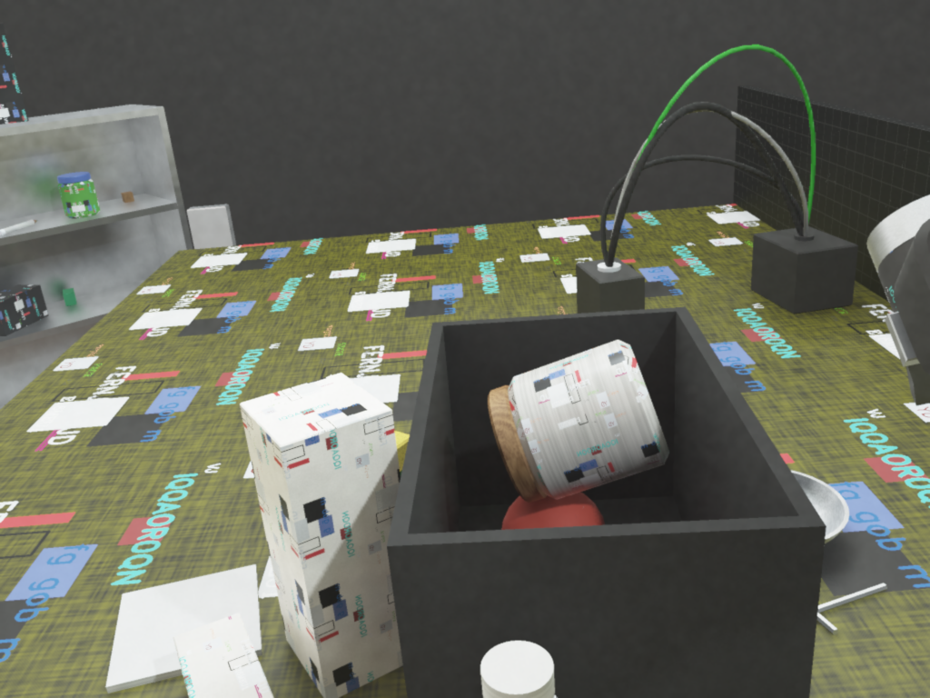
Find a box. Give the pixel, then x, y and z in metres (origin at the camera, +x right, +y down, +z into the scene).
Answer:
[330,524], at (-0.079, 0.103, 0.487)

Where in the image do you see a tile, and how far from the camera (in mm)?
[174, 615], 608 mm

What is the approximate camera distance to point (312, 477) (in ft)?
1.549

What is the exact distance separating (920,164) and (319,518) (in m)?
0.875

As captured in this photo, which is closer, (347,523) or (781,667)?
(781,667)

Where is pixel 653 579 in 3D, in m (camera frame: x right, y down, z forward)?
(0.088, 0.108, 0.388)

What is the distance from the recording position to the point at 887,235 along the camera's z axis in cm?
37.1

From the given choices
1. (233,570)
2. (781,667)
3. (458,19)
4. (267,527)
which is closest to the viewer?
(781,667)

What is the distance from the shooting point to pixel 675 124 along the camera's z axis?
306.9cm

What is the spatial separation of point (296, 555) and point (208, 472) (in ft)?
1.180

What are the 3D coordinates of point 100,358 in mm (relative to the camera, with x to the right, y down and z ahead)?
(-499, 13, 1135)

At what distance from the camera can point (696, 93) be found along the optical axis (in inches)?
118.92

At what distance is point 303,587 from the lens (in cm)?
49.5

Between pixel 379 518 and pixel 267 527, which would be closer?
pixel 379 518

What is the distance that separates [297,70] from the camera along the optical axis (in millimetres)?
3109

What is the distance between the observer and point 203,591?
0.632 metres

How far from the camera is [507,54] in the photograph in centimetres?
302.6

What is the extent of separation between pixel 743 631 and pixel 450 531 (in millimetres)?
258

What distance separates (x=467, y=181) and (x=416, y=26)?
1.926 feet
